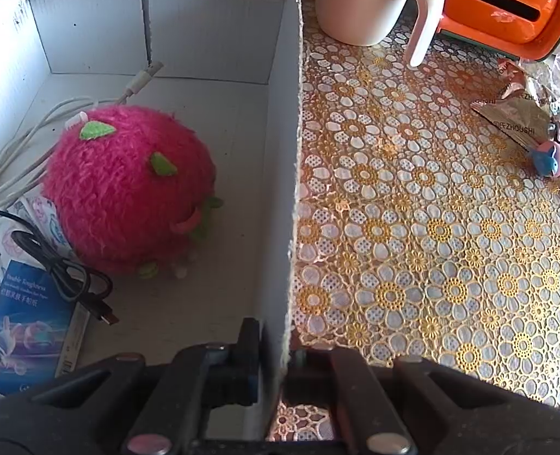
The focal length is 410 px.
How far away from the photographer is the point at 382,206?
28.2cm

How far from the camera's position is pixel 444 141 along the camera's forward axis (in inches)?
12.77

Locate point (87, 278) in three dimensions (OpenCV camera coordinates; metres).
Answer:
(-0.095, 0.025, 0.184)

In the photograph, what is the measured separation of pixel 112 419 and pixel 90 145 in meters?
0.151

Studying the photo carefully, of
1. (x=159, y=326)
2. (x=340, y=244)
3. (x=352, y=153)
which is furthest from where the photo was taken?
(x=352, y=153)

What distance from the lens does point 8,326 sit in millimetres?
173

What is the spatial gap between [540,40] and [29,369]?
1.831 feet

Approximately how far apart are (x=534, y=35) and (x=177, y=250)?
1.482 feet

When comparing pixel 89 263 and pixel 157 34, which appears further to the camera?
pixel 157 34

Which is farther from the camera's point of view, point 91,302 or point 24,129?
point 24,129

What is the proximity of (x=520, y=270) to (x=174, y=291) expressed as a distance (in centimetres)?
24.9

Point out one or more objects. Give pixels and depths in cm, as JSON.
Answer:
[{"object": "pink fuzzy plush ball", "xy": [127, 183], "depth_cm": 17.7}, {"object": "red-and-white box", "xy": [290, 189], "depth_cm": 13.8}, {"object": "blue booklet", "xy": [24, 325], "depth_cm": 17.5}]

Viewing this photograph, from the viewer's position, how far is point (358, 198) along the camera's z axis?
28.3 cm

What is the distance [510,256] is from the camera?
0.906 ft

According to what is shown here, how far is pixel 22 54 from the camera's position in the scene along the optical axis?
0.250 metres

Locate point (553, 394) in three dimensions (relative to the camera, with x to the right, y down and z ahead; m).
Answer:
(0.198, 0.119, 0.225)

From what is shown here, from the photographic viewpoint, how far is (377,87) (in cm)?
34.6

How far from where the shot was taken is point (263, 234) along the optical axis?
0.228m
